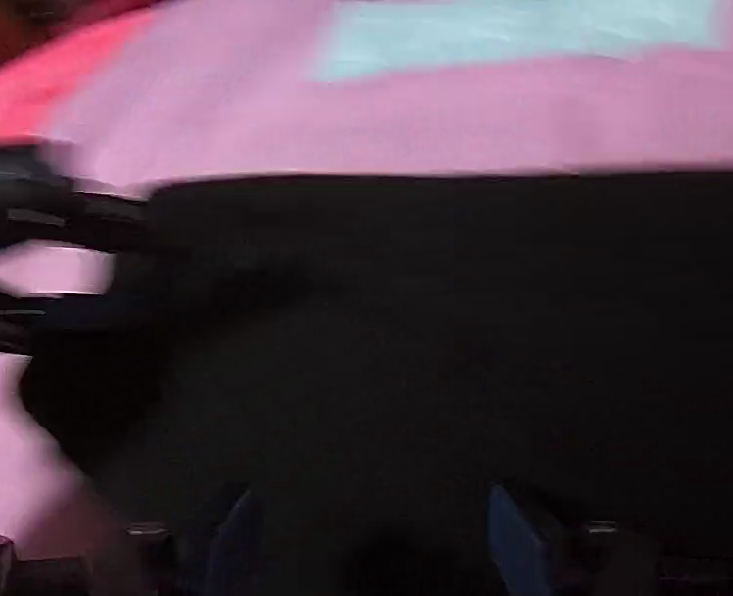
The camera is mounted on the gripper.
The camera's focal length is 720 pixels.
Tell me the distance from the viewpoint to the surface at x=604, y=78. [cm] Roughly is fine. 23 cm
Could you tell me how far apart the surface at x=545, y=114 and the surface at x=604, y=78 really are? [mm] 23 mm
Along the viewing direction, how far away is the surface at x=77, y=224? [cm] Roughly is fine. 20 cm
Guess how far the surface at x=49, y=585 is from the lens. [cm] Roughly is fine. 8 cm
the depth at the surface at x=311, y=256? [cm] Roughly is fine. 25 cm
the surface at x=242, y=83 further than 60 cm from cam No
